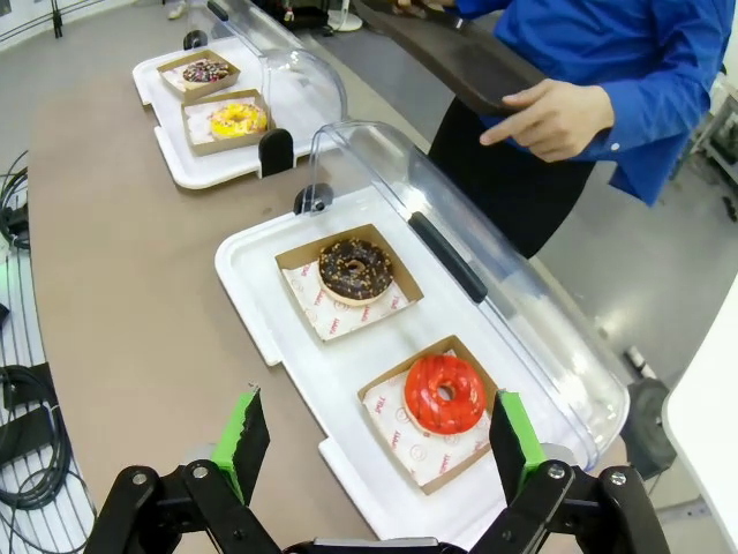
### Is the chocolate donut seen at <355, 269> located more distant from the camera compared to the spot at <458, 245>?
Yes.

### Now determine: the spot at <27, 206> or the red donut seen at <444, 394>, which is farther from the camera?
The spot at <27, 206>.

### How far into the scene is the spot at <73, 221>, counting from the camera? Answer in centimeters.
~51.2 centimeters.

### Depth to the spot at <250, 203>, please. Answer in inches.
~22.8 inches.

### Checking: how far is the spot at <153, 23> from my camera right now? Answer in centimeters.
~253.6 centimeters.

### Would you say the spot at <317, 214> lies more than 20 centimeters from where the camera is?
Yes.

